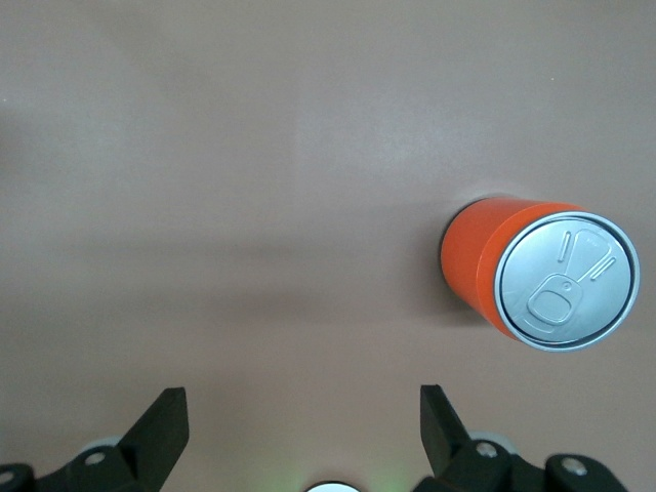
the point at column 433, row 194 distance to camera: 62.9 cm
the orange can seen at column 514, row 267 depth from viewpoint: 44.4 cm
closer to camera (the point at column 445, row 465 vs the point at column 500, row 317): The point at column 445, row 465
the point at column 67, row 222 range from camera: 64.7 cm
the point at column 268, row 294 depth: 66.3 cm
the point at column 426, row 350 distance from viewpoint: 67.5 cm
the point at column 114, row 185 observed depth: 63.5 cm
